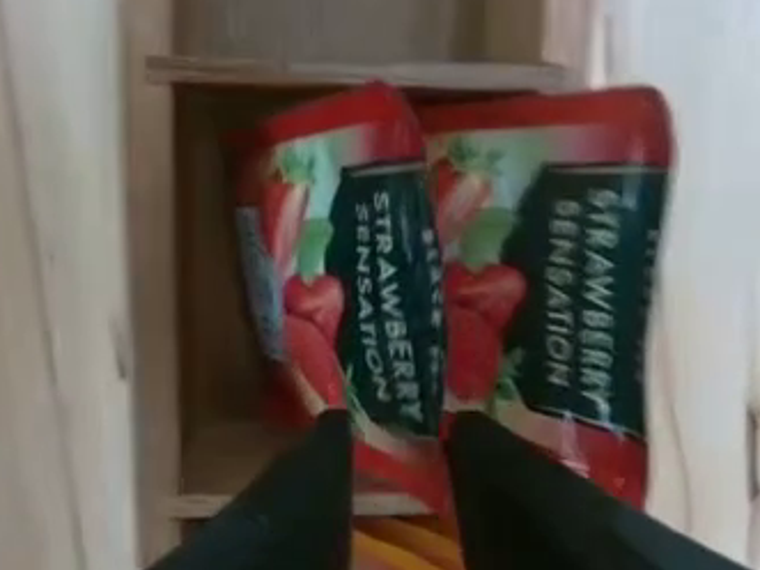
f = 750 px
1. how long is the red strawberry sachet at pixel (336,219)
End to end, the red strawberry sachet at pixel (336,219) spans about 65 mm.
